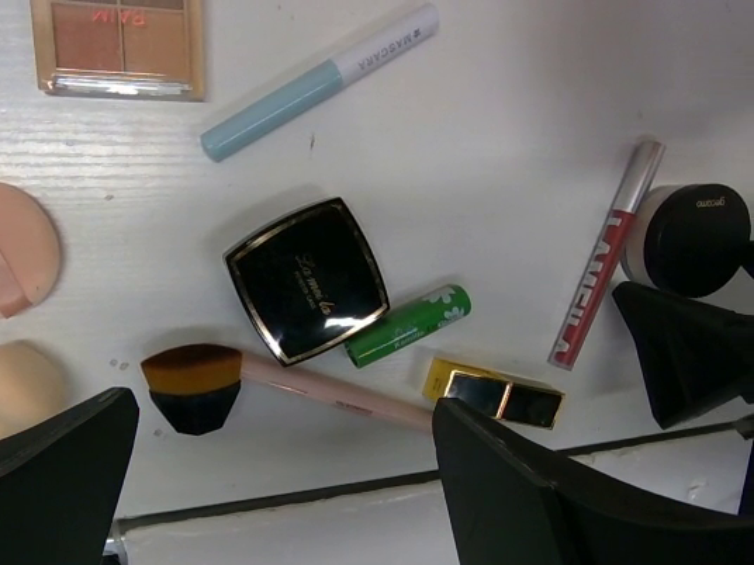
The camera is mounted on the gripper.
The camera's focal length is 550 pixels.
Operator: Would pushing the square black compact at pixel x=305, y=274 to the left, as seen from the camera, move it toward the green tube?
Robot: no
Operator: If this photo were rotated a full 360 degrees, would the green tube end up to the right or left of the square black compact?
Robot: right
